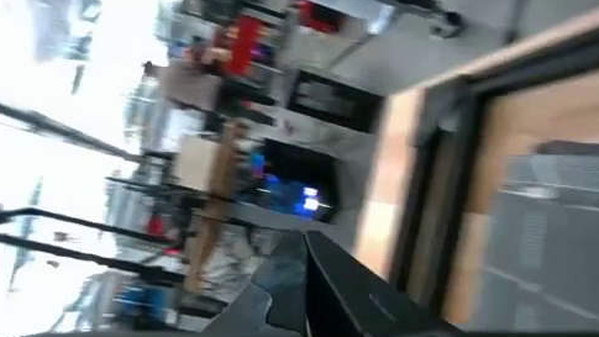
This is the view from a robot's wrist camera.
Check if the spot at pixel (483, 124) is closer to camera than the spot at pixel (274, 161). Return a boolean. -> true
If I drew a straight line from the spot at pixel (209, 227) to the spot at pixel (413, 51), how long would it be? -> approx 1357 millimeters
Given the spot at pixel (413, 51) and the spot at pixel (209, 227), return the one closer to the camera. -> The spot at pixel (209, 227), I think.
